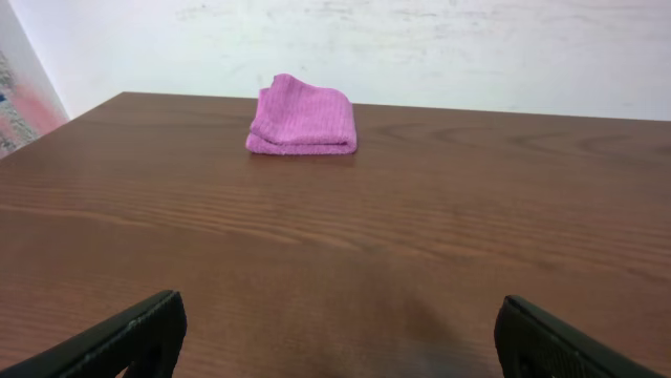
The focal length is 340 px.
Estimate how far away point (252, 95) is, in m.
0.680
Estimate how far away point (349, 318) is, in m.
0.270
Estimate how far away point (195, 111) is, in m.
0.600
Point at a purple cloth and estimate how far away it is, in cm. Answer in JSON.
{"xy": [304, 121], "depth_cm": 49.4}
